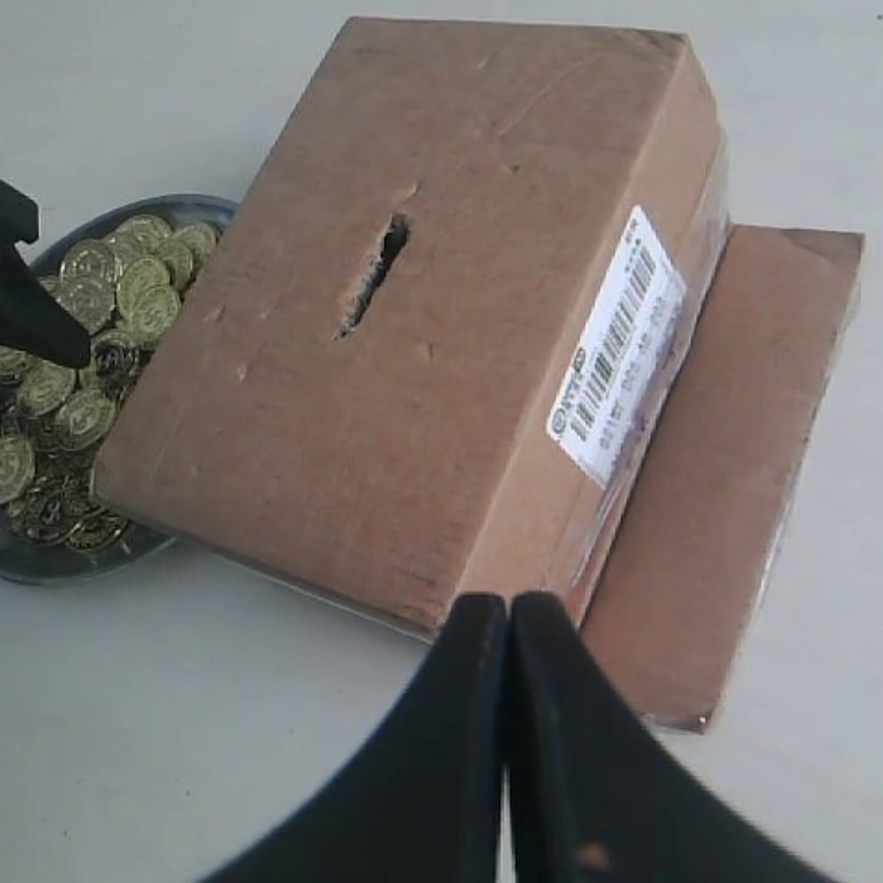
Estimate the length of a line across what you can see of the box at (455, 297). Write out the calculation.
Real size ≈ 15.6 cm
Edge pixels: (239, 214), (670, 381)
Apparent size = √((670 − 239)² + (381 − 214)²) = 462 px
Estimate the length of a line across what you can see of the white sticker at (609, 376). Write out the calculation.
Real size ≈ 7.4 cm
Edge pixels: (576, 461), (662, 246)
Apparent size = √((662 − 576)² + (461 − 246)²) = 232 px
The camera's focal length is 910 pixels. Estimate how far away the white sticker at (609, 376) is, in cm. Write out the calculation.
Distance from the camera = focal length × real size ÷ apparent size = 910 × 7.4 ÷ 232 = 29.0 cm
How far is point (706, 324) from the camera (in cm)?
35.1
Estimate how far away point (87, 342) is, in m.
0.432
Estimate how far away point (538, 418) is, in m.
0.244
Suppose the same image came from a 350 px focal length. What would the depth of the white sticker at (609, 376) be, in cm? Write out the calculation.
Distance from the camera = focal length × real size ÷ apparent size = 350 × 7.4 ÷ 232 = 11.2 cm
